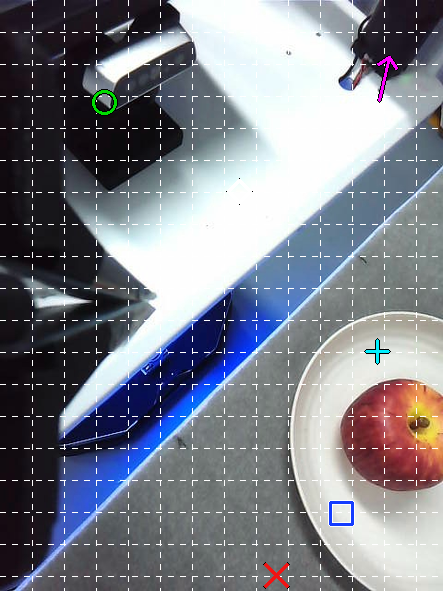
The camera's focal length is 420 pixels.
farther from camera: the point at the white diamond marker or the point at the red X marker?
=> The point at the white diamond marker
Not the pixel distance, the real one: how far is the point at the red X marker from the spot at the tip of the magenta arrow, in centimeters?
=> ~47.0 centimetres
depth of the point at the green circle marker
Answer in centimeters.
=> ~29.5 centimetres
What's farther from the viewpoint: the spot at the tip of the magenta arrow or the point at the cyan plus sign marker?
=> The spot at the tip of the magenta arrow
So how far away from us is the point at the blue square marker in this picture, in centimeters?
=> ~28.7 centimetres
